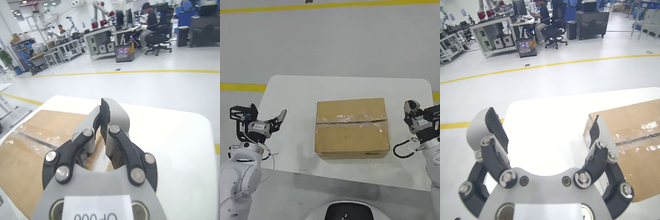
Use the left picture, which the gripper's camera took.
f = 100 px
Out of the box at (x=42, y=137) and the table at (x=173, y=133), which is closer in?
the box

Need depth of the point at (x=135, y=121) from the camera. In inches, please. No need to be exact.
18 in

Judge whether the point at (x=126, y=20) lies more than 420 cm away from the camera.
no

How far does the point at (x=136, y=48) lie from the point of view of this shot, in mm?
3602 mm

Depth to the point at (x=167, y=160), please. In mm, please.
313 mm

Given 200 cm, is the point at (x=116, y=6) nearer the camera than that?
no

